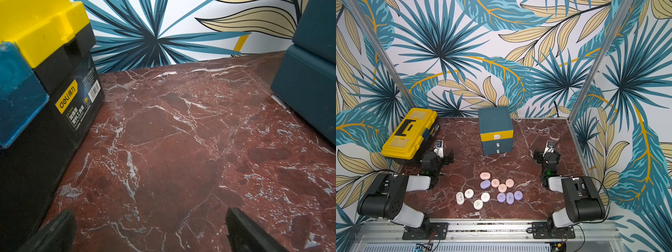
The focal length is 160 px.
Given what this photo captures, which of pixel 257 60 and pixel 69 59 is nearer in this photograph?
pixel 69 59

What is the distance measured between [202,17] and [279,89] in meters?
0.217

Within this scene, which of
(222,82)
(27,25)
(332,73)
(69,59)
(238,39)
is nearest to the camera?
(27,25)

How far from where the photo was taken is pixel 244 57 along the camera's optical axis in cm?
39.2

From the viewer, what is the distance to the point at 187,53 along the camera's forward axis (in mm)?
413

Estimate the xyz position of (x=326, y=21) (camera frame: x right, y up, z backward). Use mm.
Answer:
(178, 111, -201)

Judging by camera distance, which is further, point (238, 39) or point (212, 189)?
point (238, 39)

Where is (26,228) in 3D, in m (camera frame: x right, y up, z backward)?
(-0.144, -0.098, -0.146)

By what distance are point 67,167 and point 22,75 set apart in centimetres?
13.6

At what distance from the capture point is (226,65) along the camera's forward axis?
0.375 metres

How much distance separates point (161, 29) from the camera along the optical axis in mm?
370

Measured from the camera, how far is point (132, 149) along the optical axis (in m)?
0.235

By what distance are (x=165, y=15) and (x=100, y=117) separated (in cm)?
25.4

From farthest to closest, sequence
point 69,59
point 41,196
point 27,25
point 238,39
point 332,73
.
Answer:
point 238,39 > point 332,73 > point 69,59 > point 41,196 > point 27,25

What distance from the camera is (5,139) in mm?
114

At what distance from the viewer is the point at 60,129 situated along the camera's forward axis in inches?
7.43

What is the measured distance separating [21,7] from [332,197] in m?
0.363

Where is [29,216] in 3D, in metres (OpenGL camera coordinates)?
(-0.143, -0.087, -0.148)

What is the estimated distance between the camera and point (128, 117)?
0.281 metres

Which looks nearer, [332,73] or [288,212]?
[288,212]

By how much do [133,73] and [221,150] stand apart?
26.8 centimetres

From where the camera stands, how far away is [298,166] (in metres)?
0.211

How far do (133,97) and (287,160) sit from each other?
26.1 cm
